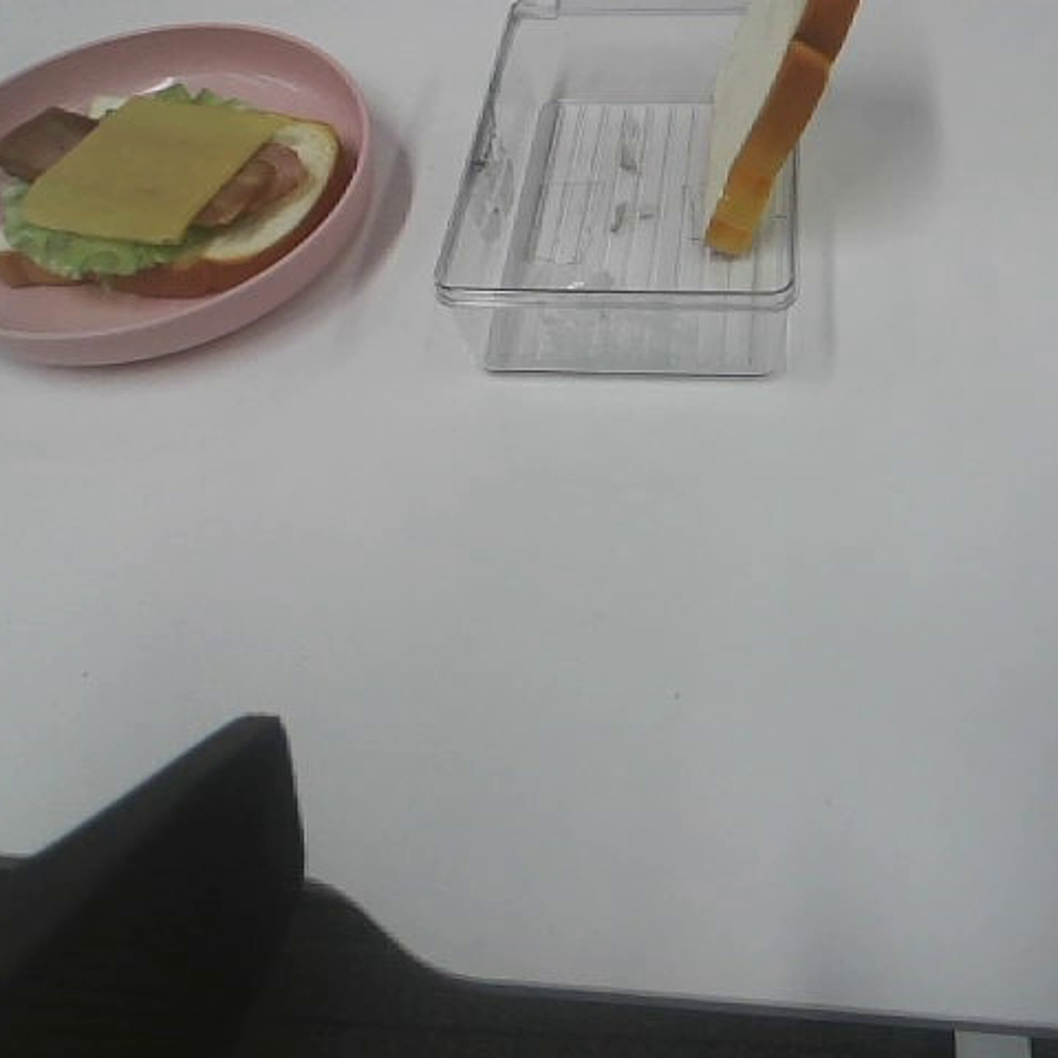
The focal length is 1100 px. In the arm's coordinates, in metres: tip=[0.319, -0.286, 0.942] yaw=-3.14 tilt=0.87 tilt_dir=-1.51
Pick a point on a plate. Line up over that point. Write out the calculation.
Plate: at (51, 325)
Going straight down, the gripper lands at: (707, 971)
Gap right in the image: about -0.263 m
Gap up in the image: about 0.246 m
Image right, in the arm's axes = (cos(yaw), sin(yaw)) = (cos(-3.14), sin(-3.14)) = (-1.000, -0.002)
Image up, in the arm's axes = (-sin(yaw), cos(yaw)) = (0.002, -1.000)
Move = gap right * image right + gap up * image up = -0.263 * (-1.000, -0.002) + 0.246 * (0.002, -1.000) = (0.263, -0.245) m
Target = tip + move = (0.319, -0.286) + (0.263, -0.245) = (0.582, -0.531) m
Distance to move = sqrt(0.263^2 + (-0.245)^2) = 0.359 m
Lined up to begin with (within 0.02 m)? 0.359 >= 0.02, so no
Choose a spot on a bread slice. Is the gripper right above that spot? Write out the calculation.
Bread slice: at (772, 82)
Going straight down, the gripper lands at: (707, 971)
Gap right in the image: about 0.027 m
Gap up in the image: about 0.284 m
Image right, in the arm's axes = (cos(yaw), sin(yaw)) = (cos(-3.14), sin(-3.14)) = (-1.000, -0.002)
Image up, in the arm's axes = (-sin(yaw), cos(yaw)) = (0.002, -1.000)
Move = gap right * image right + gap up * image up = 0.027 * (-1.000, -0.002) + 0.284 * (0.002, -1.000) = (-0.026, -0.284) m
Target = tip + move = (0.319, -0.286) + (-0.026, -0.284) = (0.293, -0.570) m
Distance to move = sqrt((-0.026)^2 + (-0.284)^2) = 0.285 m
Lined up (within 0.02 m)? 0.285 >= 0.02, so no
